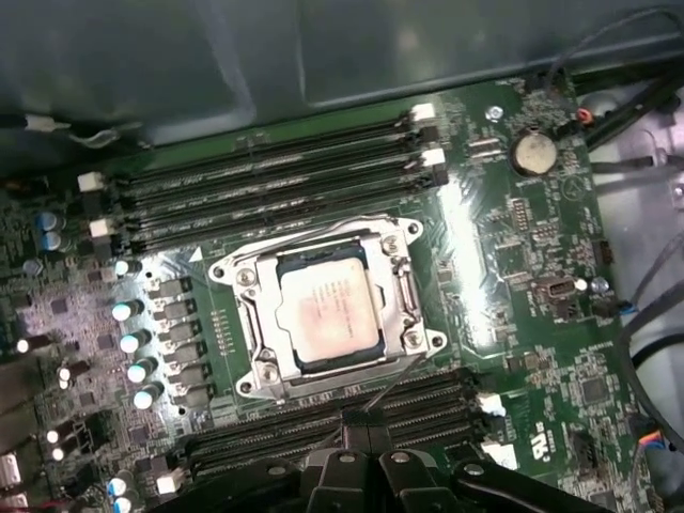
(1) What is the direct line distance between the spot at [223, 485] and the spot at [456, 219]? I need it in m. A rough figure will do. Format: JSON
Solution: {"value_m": 0.16}
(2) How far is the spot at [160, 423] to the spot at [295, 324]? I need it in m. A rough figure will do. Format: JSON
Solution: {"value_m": 0.08}
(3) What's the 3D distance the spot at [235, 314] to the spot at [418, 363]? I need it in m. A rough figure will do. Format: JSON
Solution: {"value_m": 0.09}
